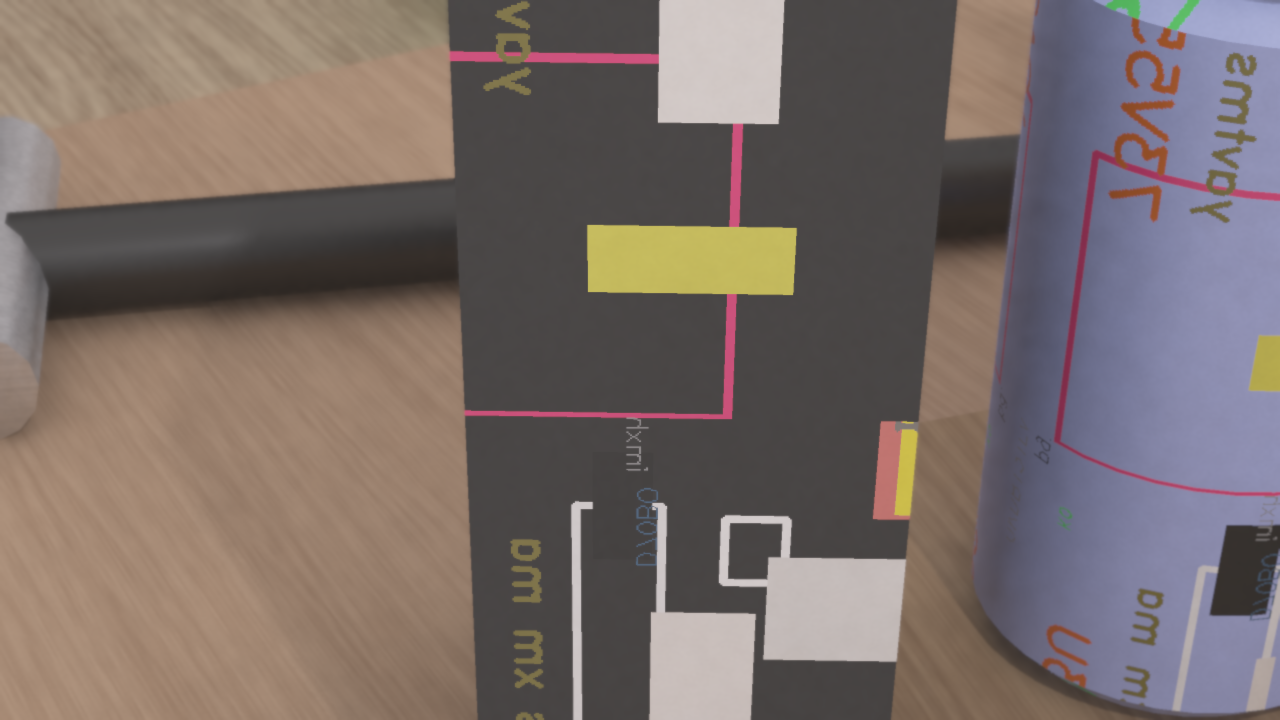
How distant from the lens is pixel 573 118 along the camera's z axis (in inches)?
9.80

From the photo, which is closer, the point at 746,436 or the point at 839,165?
the point at 839,165

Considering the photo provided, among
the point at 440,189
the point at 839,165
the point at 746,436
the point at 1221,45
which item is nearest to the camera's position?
the point at 839,165

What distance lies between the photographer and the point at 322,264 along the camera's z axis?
18.97 inches

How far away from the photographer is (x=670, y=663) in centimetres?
29.2

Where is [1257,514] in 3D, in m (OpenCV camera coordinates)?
(0.101, 0.025, 0.338)

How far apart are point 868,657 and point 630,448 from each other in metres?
0.048

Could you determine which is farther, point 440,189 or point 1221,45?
point 440,189

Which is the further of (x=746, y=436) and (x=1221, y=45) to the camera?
(x=1221, y=45)

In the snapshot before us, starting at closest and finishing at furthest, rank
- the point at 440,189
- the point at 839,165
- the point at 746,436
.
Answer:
the point at 839,165 < the point at 746,436 < the point at 440,189

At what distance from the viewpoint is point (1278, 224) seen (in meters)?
0.311

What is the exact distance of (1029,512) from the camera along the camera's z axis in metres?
0.361

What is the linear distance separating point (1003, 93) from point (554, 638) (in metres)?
0.353

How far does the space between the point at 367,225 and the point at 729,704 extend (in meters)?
0.217

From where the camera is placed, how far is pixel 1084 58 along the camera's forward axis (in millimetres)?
318

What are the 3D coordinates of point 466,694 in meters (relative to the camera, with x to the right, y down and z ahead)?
(-0.031, 0.060, 0.372)

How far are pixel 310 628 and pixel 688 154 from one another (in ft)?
0.558

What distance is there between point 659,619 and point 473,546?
0.093ft

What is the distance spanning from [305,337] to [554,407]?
0.220 meters

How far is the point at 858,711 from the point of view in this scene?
0.972 ft

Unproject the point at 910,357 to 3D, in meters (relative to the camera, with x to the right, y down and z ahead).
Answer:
(0.035, 0.000, 0.266)

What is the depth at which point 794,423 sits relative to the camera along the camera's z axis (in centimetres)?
27.1

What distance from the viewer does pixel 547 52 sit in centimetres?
24.5
